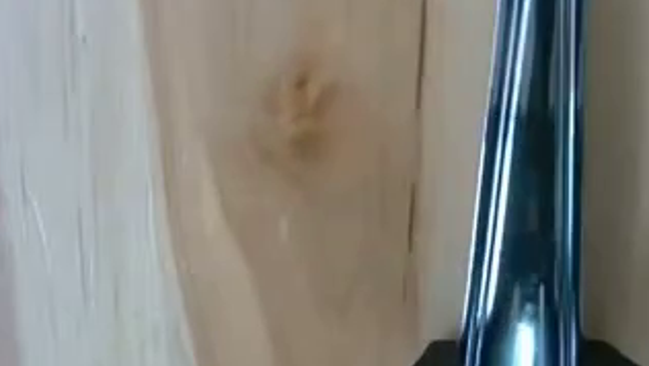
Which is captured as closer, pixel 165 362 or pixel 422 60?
pixel 422 60

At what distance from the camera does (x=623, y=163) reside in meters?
0.09

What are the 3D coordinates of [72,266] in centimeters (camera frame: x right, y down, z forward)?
(-3.7, 1.3, 10.7)

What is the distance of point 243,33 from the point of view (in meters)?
0.09

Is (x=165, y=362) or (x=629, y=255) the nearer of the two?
(x=629, y=255)

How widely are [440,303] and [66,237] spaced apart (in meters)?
0.06

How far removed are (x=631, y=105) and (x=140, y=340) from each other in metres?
0.08

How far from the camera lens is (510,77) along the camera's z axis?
8.5 centimetres

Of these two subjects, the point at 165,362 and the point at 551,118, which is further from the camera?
the point at 165,362

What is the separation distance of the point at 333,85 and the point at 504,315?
40 millimetres

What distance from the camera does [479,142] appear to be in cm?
8.9

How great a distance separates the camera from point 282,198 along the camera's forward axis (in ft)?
0.32

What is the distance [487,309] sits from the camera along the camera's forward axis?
0.09m

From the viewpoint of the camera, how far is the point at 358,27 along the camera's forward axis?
0.289 ft

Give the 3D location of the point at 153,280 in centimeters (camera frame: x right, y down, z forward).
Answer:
(-2.5, 1.5, 10.4)

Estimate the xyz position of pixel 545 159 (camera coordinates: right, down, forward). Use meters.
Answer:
(0.030, -0.003, 0.087)

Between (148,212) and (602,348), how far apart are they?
6.9 cm

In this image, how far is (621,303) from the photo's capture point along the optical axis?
0.09 metres

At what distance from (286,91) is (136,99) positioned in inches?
0.81

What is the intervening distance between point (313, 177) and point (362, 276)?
1.6 cm

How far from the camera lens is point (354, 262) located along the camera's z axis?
0.318 ft
